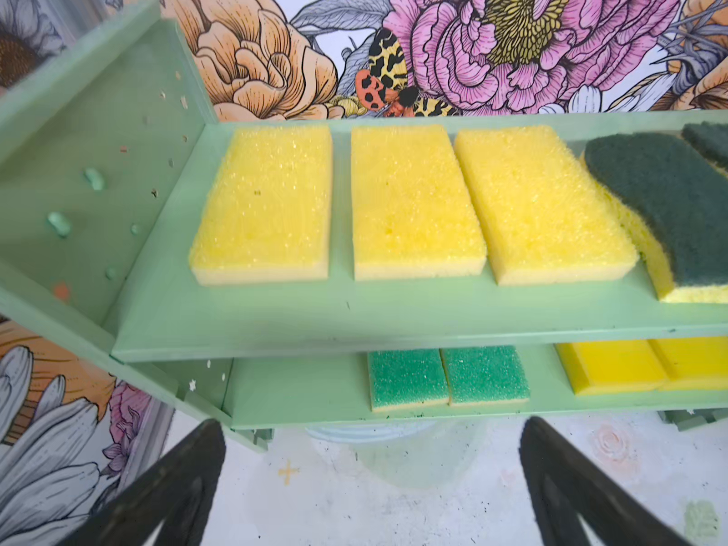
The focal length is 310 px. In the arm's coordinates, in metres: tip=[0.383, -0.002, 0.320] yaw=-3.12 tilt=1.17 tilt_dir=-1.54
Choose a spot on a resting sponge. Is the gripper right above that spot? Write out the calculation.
Resting sponge: at (717, 253)
Spot straight below the gripper: (375, 511)
Gap right in the picture ≈ 0.167 m
Gap up in the picture ≈ 0.075 m
Picture right, in the arm's axes = (cos(yaw), sin(yaw)) = (cos(-3.12), sin(-3.12)) = (-1.000, -0.022)
Picture up, in the arm's axes = (-sin(yaw), cos(yaw)) = (0.022, -1.000)
Move = gap right × picture right + gap up × picture up = 0.167 × (-1.000, -0.022) + 0.075 × (0.022, -1.000) = (-0.165, -0.079) m
Goal = tip + move = (0.383, -0.002) + (-0.165, -0.079) = (0.218, -0.081) m
Distance to move = √((-0.165)² + (-0.079)²) = 0.183 m
Lined up (within 0.02 m)? 0.183 ≥ 0.02, so no
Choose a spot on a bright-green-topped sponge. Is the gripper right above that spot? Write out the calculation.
Bright-green-topped sponge: at (407, 376)
Spot straight below the gripper: (375, 511)
Gap right in the picture ≈ 0.030 m
Gap up in the picture ≈ 0.079 m
Picture right, in the arm's axes = (cos(yaw), sin(yaw)) = (cos(-3.12), sin(-3.12)) = (-1.000, -0.022)
Picture up, in the arm's axes = (-sin(yaw), cos(yaw)) = (0.022, -1.000)
Move = gap right × picture right + gap up × picture up = 0.030 × (-1.000, -0.022) + 0.079 × (0.022, -1.000) = (-0.028, -0.080) m
Goal = tip + move = (0.383, -0.002) + (-0.028, -0.080) = (0.355, -0.082) m
Distance to move = √((-0.028)² + (-0.080)²) = 0.085 m
Lined up (within 0.02 m)? 0.085 ≥ 0.02, so no
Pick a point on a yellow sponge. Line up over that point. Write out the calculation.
Yellow sponge: at (556, 237)
Spot straight below the gripper: (375, 511)
Gap right in the picture ≈ 0.097 m
Gap up in the picture ≈ 0.090 m
Picture right, in the arm's axes = (cos(yaw), sin(yaw)) = (cos(-3.12), sin(-3.12)) = (-1.000, -0.022)
Picture up, in the arm's axes = (-sin(yaw), cos(yaw)) = (0.022, -1.000)
Move = gap right × picture right + gap up × picture up = 0.097 × (-1.000, -0.022) + 0.090 × (0.022, -1.000) = (-0.095, -0.092) m
Goal = tip + move = (0.383, -0.002) + (-0.095, -0.092) = (0.288, -0.094) m
Distance to move = √((-0.095)² + (-0.092)²) = 0.132 m
Lined up to begin with (within 0.02 m)? 0.132 ≥ 0.02, so no
